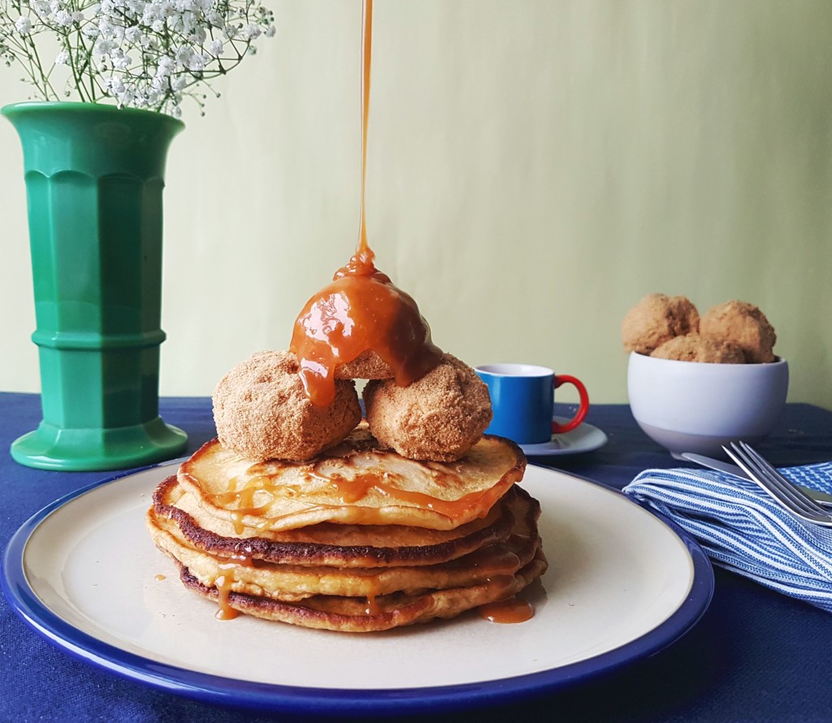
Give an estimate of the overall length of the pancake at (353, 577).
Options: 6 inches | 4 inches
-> 6 inches
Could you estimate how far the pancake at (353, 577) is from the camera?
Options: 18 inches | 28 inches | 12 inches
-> 18 inches
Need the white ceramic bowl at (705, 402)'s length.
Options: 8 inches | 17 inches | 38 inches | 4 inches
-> 4 inches
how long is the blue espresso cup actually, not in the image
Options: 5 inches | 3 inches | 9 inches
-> 3 inches
